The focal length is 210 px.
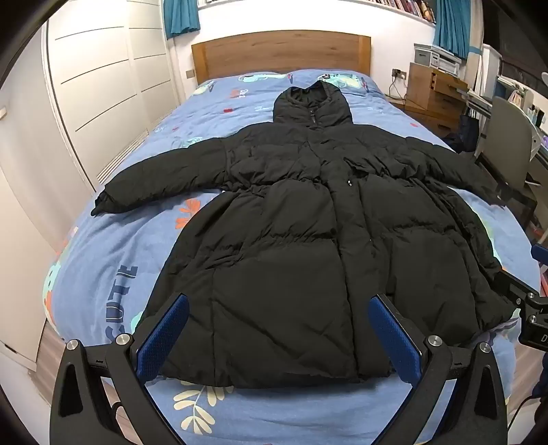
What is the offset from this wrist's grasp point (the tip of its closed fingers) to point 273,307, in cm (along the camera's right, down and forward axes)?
(-0.4, 4.4, 8.0)

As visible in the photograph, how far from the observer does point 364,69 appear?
4.345 ft

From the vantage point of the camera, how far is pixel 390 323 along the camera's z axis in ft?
0.256

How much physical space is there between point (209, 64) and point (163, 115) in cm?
62.0

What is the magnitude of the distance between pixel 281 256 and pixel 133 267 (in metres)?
0.286

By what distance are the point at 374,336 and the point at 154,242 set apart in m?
0.388

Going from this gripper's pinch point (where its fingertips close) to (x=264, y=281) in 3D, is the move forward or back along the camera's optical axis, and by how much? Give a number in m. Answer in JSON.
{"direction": "forward", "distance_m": 0.100}

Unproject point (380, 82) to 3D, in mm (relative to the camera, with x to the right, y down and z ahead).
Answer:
(971, -1420, 1435)

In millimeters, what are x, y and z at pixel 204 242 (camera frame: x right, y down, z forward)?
(-103, 14, 286)

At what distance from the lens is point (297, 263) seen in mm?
243

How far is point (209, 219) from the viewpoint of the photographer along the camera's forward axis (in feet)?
1.039

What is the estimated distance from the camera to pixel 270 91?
41.27 inches

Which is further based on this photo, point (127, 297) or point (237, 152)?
point (237, 152)

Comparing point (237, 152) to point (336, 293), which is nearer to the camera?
point (336, 293)

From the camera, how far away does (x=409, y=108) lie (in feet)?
4.221

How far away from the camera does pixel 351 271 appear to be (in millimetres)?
232

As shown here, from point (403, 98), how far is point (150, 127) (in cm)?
225.8

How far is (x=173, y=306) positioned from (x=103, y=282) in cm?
34.5

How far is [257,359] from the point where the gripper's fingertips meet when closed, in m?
0.104

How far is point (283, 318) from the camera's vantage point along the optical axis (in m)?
0.203

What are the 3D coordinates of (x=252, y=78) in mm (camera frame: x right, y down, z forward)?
(-165, -1027, 1118)

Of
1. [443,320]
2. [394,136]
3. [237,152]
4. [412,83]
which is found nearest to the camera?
[443,320]

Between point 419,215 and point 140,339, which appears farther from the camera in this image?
point 419,215

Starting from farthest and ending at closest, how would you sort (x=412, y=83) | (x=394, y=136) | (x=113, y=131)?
1. (x=412, y=83)
2. (x=113, y=131)
3. (x=394, y=136)

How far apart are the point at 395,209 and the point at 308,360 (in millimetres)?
239

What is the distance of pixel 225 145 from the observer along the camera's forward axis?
0.493 metres

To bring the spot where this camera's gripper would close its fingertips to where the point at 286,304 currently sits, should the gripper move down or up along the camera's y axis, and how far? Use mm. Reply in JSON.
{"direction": "down", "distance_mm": 41}
